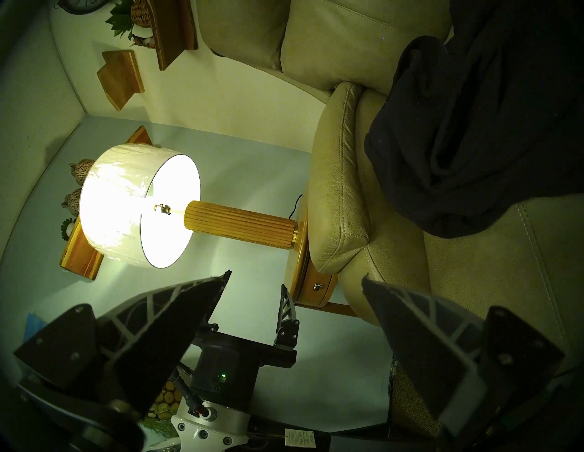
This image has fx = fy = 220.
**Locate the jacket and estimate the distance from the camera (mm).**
(474, 127), 150 millimeters

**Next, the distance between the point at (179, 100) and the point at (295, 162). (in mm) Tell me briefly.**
Around 862 millimeters.

